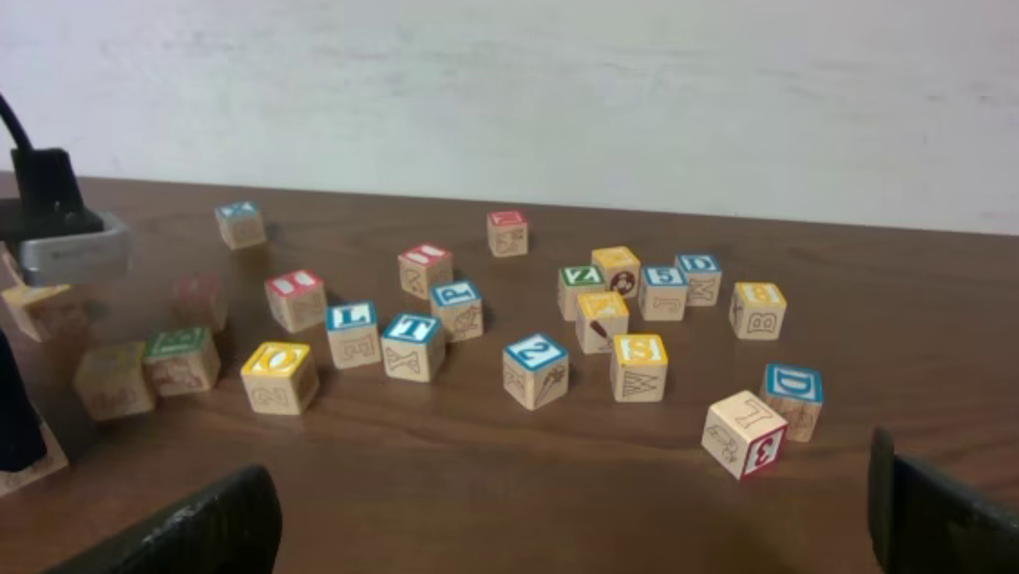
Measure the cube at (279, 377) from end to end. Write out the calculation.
Physical size ~ 4.1 cm
Edge pixels: (279, 343), (279, 413)
Apparent size = 413 - 343 = 70 px
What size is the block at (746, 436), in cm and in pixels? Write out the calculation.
Physical size ~ 4.5 cm
Edge pixels: (710, 407), (775, 460)
Apparent size = sqrt((775 - 710)**2 + (460 - 407)**2) = 84 px
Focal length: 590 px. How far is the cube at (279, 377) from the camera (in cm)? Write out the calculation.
Depth = focal length * physical size / apparent size = 590 * 4.1 / 70 = 34.6 cm
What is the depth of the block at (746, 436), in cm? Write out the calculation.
Depth = focal length * physical size / apparent size = 590 * 4.5 / 84 = 31.6 cm
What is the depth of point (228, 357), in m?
0.386
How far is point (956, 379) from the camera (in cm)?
38.2
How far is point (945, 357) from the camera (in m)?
0.403
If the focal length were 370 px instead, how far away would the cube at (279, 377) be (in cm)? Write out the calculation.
Depth = focal length * physical size / apparent size = 370 * 4.1 / 70 = 21.7 cm
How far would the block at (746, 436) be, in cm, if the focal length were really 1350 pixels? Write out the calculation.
Depth = focal length * physical size / apparent size = 1350 * 4.5 / 84 = 72.3 cm
